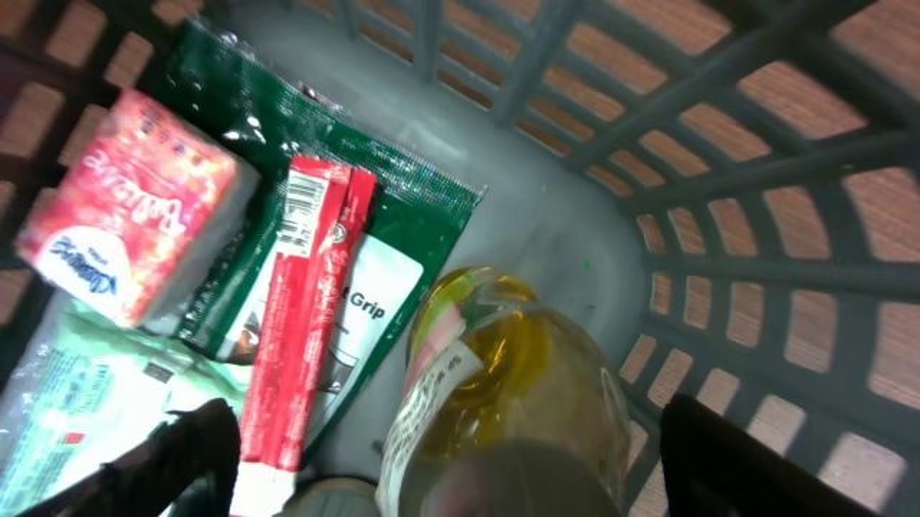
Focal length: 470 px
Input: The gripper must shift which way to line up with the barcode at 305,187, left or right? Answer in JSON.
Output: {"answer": "left"}
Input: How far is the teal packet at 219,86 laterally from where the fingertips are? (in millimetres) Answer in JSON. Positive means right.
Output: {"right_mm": -99}
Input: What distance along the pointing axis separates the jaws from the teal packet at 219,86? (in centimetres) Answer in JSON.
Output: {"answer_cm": 13.1}
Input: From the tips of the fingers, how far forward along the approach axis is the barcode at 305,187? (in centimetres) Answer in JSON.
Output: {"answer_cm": 10.6}
